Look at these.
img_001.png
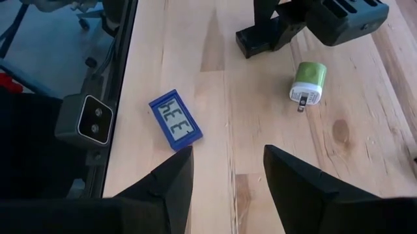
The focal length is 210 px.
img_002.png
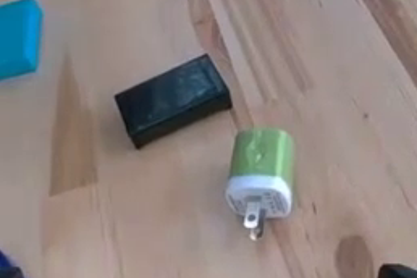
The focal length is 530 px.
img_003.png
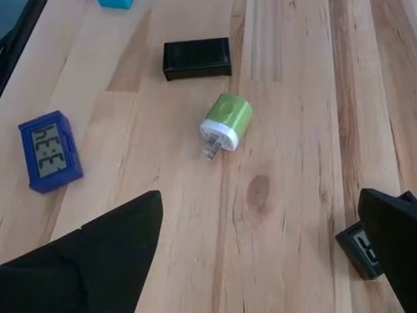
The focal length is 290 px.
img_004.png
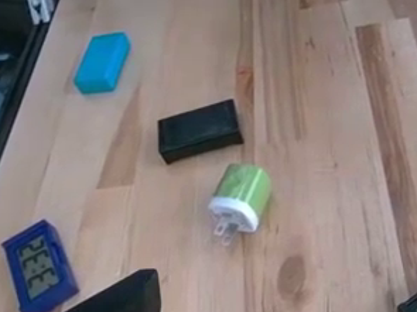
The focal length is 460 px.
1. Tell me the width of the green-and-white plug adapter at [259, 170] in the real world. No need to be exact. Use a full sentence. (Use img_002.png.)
The span of the green-and-white plug adapter at [259, 170] from edge to edge is 31 mm.
